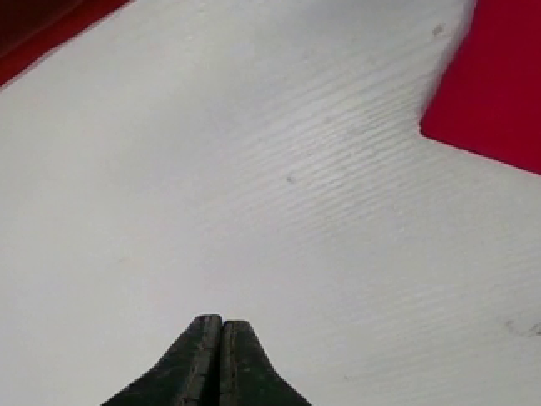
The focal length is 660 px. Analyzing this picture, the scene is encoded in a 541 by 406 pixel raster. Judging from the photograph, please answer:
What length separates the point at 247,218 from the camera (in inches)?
10.43

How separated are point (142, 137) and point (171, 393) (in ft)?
0.57

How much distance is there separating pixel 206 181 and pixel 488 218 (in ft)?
0.36

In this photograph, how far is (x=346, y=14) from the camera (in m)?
0.22

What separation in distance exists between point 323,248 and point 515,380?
0.345 feet

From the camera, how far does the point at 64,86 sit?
0.25 m

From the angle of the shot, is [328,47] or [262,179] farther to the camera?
[262,179]

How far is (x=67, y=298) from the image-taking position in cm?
29.9

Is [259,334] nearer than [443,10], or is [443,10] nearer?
[443,10]

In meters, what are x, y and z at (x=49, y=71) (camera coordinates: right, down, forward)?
(-0.084, -0.050, 0.247)

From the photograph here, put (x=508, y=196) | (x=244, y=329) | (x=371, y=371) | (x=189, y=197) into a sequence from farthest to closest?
(x=371, y=371) > (x=189, y=197) > (x=508, y=196) > (x=244, y=329)

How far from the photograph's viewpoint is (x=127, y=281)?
0.29 meters

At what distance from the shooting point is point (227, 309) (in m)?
0.29

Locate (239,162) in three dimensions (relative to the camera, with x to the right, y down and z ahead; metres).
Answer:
(-0.012, -0.015, 0.254)

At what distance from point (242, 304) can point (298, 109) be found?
93mm

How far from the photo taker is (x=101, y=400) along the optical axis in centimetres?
32.8

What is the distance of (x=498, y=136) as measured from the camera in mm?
232

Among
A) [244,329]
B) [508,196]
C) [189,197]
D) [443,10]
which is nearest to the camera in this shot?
[244,329]

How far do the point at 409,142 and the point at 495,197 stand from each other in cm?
3.9

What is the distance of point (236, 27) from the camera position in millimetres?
230

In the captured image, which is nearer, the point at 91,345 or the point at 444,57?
the point at 444,57

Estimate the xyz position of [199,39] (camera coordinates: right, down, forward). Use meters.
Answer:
(-0.025, -0.057, 0.234)

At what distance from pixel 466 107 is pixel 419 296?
0.269ft
